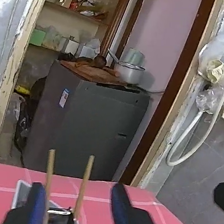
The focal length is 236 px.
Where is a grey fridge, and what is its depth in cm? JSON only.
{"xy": [82, 127], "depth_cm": 130.0}
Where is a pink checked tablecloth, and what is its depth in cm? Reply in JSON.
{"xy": [170, 220], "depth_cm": 51.6}
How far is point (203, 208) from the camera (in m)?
0.863
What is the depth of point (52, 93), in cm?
146.2
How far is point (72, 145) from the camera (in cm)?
133.7
